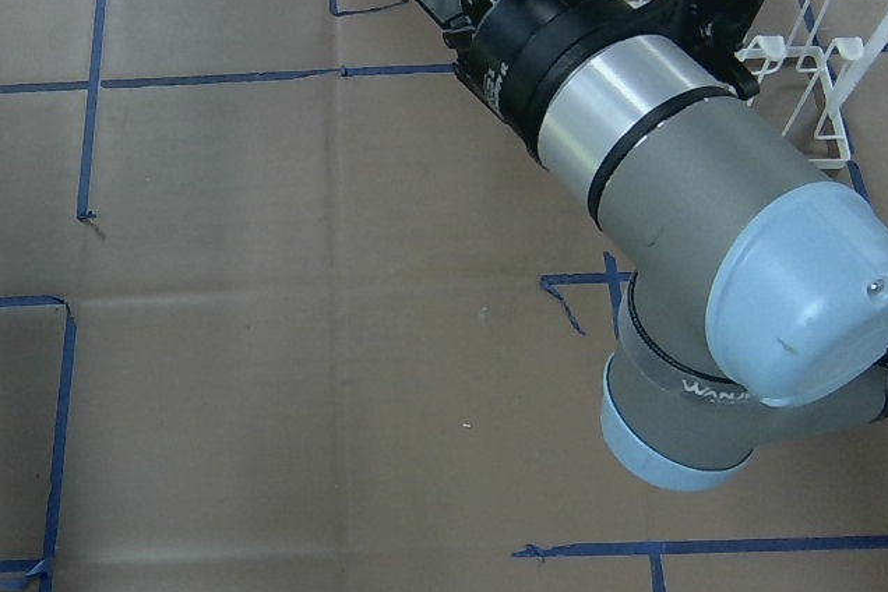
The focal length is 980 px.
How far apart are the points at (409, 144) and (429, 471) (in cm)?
32.3
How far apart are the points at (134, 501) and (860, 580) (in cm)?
58.0
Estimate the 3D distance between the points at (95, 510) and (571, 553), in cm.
38.9
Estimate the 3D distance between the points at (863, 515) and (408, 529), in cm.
36.1
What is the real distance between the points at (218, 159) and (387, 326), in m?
0.240
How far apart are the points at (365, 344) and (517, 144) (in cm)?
25.4
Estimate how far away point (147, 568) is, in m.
0.794
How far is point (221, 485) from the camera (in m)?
0.815
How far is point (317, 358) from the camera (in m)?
0.858
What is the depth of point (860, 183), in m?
0.901
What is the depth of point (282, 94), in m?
0.978
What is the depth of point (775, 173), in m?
0.356
